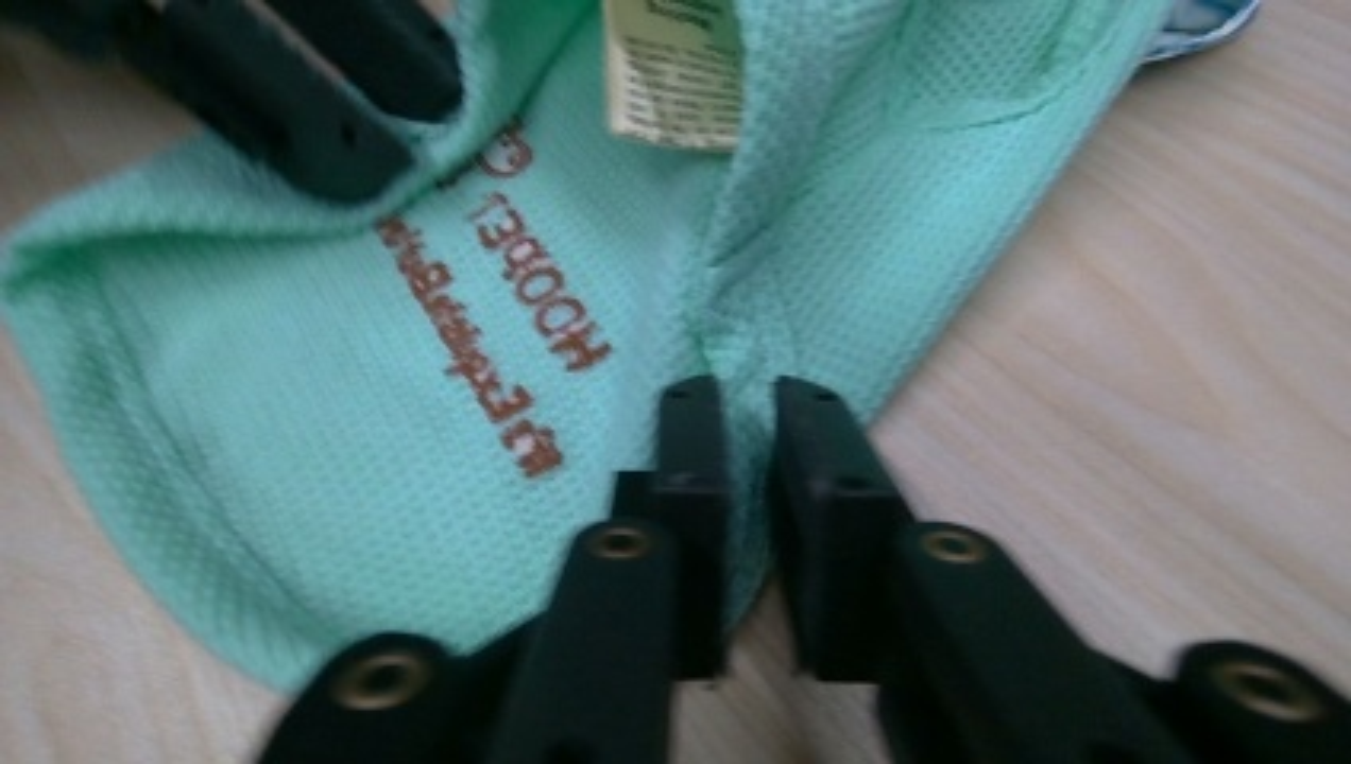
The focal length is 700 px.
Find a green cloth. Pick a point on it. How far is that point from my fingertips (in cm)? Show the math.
Where the fingertips would meet: at (729, 422), depth ≈ 11.2 cm
Green cloth: at (294, 351), depth ≈ 11.0 cm
Forward = object depth - fingertip depth = 11.0 - 11.2 = -0.2 cm
Right of the fingertips ≈ -6.9 cm
Down from the fingertips ≈ -1.1 cm
Total distance = √(forward² + right² + down²) = √((-0.2)² + (-6.9)² + (-1.1)²) = 7.0 cm
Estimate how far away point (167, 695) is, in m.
0.104
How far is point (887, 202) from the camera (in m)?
0.122
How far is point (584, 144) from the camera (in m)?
0.134
